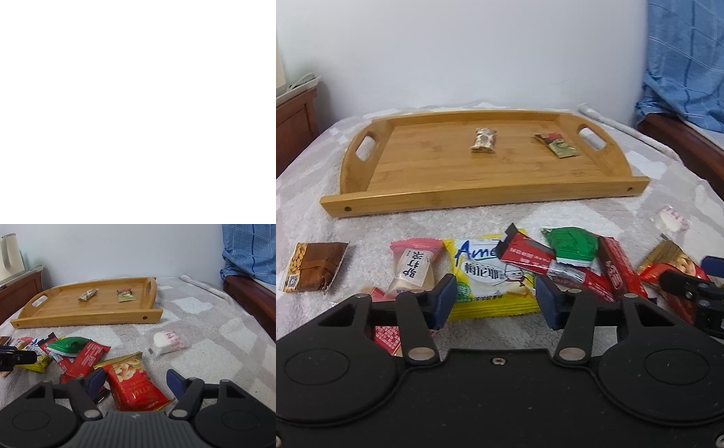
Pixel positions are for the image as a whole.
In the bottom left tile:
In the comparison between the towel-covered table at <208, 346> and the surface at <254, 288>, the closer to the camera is the towel-covered table at <208, 346>.
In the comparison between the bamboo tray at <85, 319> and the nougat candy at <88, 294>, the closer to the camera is the bamboo tray.
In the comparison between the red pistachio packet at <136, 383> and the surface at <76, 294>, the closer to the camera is the red pistachio packet at <136, 383>.
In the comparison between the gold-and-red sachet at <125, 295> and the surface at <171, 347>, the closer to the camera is the surface at <171, 347>.
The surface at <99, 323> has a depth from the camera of 28.0 cm.
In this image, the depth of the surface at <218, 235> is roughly 50.4 cm.
